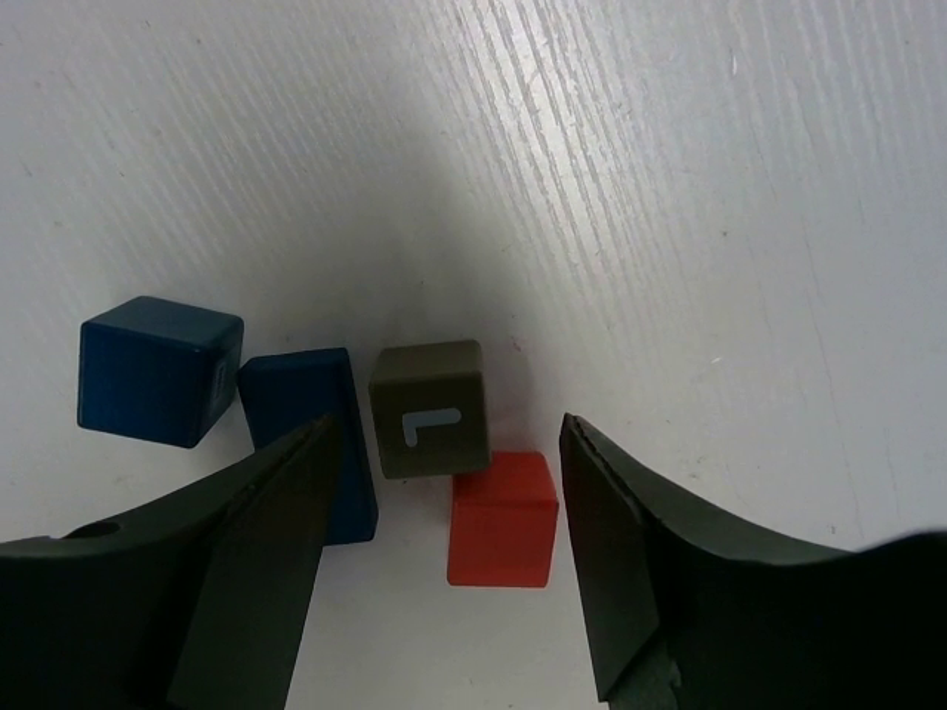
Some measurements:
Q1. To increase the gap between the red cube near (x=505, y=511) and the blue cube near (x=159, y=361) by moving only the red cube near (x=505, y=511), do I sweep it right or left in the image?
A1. right

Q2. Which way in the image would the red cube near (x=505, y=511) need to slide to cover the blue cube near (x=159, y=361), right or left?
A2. left

